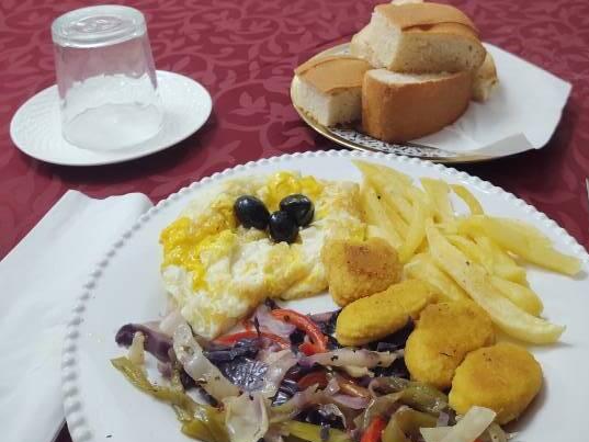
What's the depth to the upside-down drinking glass located at 105,78?

652 mm

What distance is the white paper napkin under bread located at 507,112 from the camera at?

654 mm

Which is the far one, pixel 570,195 or pixel 532,386?

Pixel 570,195

